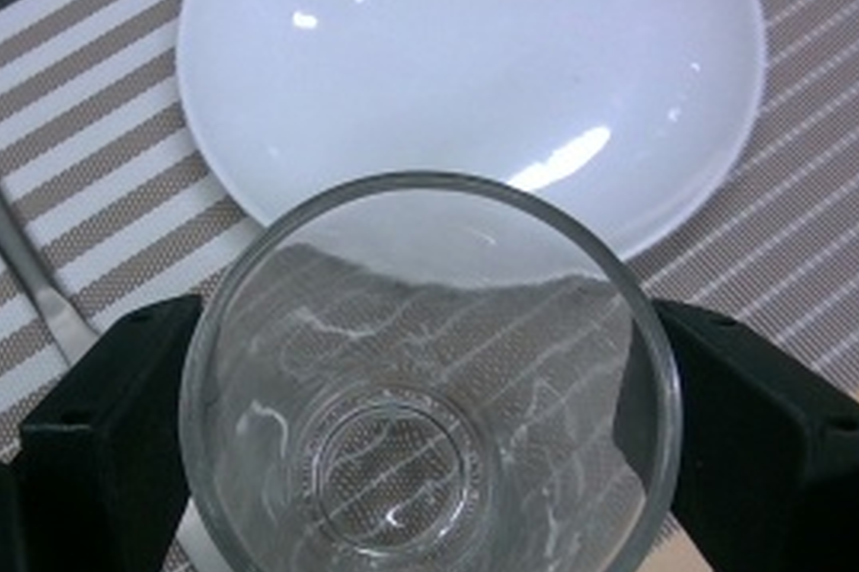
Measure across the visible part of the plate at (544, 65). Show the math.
Actual size ≈ 19.4 cm
Edges: (183, 99), (758, 99)
Size in pixels = 758 - 183 = 575 px
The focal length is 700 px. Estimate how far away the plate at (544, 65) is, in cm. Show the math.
Distance from the camera = focal length * actual size / size in pixels = 700 * 19.4 / 575 = 23.6 cm
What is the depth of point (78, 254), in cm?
24.5
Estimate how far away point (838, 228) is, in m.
0.23
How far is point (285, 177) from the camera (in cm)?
23.5
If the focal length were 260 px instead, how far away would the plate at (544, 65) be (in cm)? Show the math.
Distance from the camera = focal length * actual size / size in pixels = 260 * 19.4 / 575 = 8.8 cm
